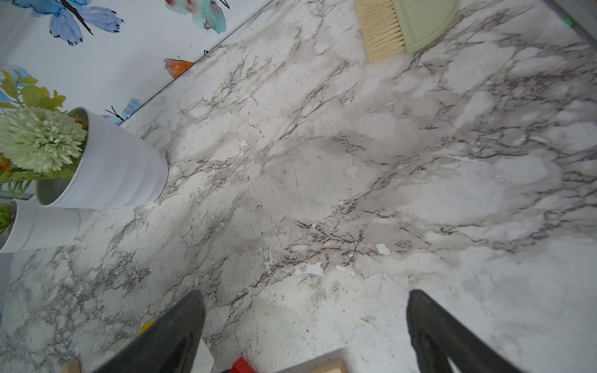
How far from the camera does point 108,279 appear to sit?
0.366 m

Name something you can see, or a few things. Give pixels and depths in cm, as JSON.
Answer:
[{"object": "brush", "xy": [381, 31], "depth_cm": 24.4}]

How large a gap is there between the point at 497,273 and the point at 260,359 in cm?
23.8

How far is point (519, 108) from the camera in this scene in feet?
0.601

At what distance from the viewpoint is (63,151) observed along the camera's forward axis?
0.732ft

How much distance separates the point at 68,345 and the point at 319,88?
1.941ft

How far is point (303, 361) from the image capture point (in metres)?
0.210

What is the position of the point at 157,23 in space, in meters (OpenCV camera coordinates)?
(-0.245, -0.259, 0.359)

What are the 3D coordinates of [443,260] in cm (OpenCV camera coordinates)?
(12.5, 6.1, 18.2)

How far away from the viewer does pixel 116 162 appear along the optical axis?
275 millimetres

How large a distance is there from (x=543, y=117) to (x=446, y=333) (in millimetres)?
211

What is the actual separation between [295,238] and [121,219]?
1.184ft

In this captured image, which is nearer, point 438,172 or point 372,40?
point 438,172

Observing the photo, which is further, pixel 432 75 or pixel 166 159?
pixel 166 159

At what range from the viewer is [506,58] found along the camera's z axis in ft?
0.641

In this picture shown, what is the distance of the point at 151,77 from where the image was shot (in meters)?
0.433

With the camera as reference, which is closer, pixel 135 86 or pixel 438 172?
pixel 438 172

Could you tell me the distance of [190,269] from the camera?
0.296 meters
